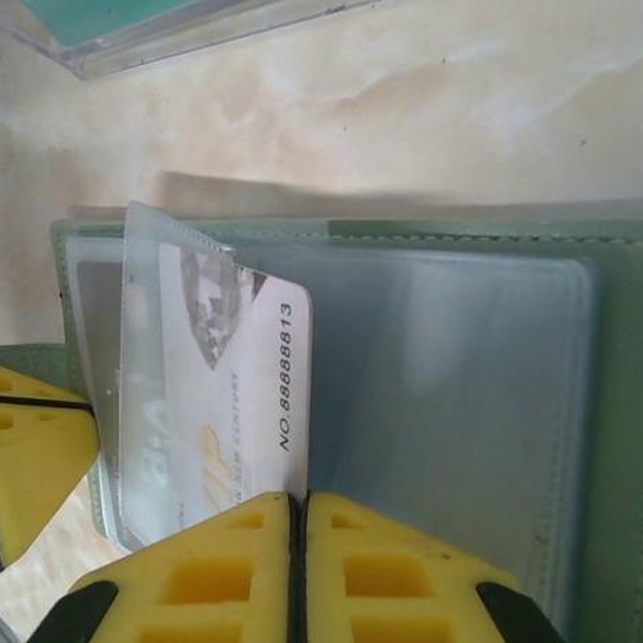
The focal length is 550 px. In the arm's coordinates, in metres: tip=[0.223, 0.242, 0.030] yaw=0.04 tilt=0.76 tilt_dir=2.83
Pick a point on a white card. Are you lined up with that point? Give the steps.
White card: pixel (248, 380)
Going straight down, the gripper lands at: (355, 486)
Error right in the image ≈ -0.013 m
Error up in the image ≈ 0.023 m
Image right, in the arm's axes = (cos(yaw), sin(yaw)) = (cos(0.04), sin(0.04)) = (0.999, 0.040)
Image up, in the arm's axes = (-sin(yaw), cos(yaw)) = (-0.040, 0.999)
Move = error right × image right + error up × image up = -0.013 × (0.999, 0.040) + 0.023 × (-0.040, 0.999) = (-0.014, 0.022) m
New position = tip + move = (0.223, 0.242) + (-0.014, 0.022) = (0.209, 0.264) m
Length of the move = √((-0.014)² + 0.022²) = 0.026 m
Lined up (within 0.02 m)? 0.026 ≥ 0.02, so no
